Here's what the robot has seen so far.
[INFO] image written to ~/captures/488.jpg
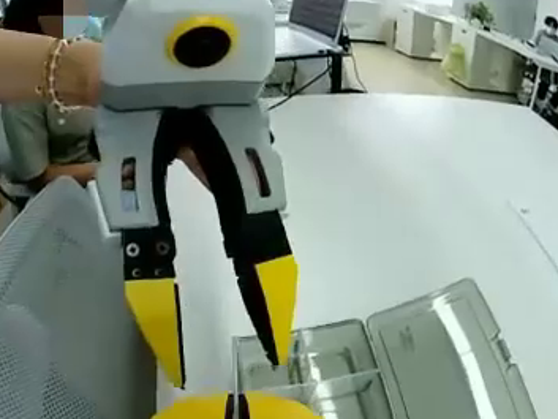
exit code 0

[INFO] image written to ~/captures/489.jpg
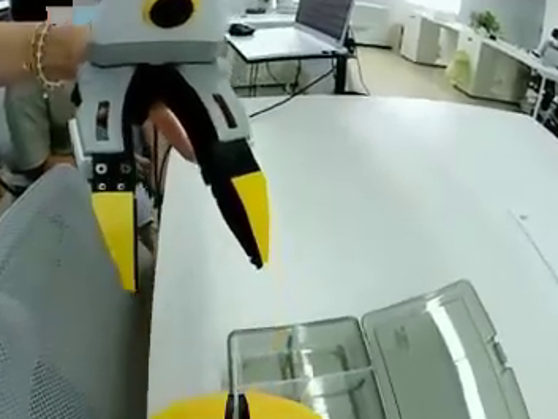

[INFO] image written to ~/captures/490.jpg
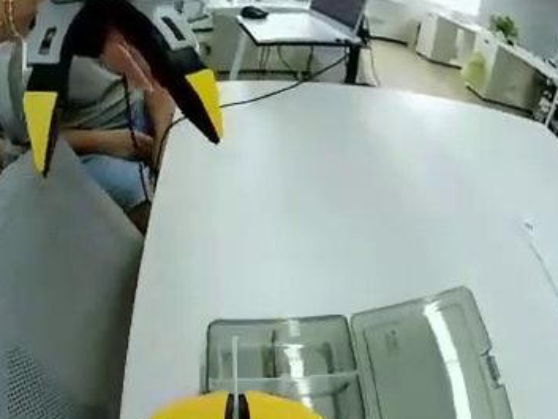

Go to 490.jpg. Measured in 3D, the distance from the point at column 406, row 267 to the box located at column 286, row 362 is 19cm.
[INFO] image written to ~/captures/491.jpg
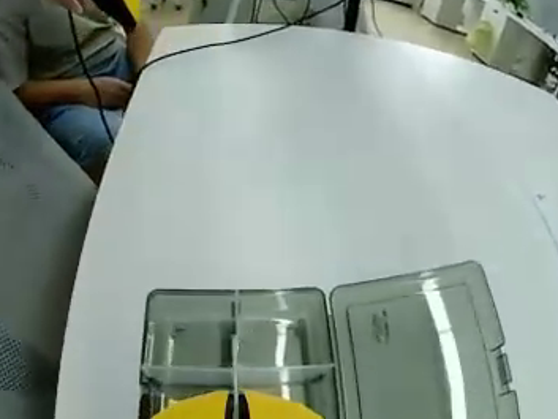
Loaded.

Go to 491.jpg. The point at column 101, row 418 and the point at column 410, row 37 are 378cm apart.
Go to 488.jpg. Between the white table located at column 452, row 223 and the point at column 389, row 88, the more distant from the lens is the point at column 389, row 88.
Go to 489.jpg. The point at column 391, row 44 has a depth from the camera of 438cm.
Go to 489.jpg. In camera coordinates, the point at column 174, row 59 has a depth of 17cm.
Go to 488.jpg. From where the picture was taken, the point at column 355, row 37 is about 441cm away.
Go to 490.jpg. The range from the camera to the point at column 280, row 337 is 27cm.
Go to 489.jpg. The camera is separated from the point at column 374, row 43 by 441cm.
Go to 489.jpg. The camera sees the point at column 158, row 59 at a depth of 17cm.
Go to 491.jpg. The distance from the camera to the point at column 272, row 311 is 21cm.
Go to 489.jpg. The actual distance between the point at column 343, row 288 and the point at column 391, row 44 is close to 505cm.
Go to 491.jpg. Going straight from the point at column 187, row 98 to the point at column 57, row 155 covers 20cm.
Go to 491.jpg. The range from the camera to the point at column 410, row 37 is 299cm.
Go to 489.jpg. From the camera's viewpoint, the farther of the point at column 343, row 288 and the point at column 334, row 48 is the point at column 334, row 48.
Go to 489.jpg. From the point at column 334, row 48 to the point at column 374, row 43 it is 436cm.
